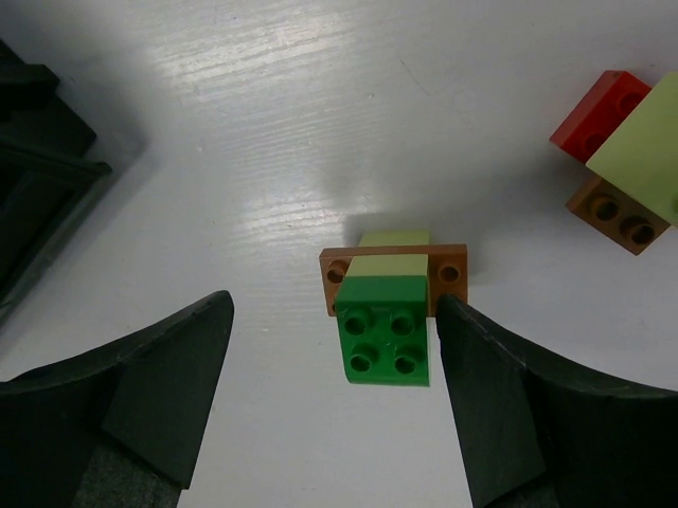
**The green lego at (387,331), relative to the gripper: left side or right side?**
Right

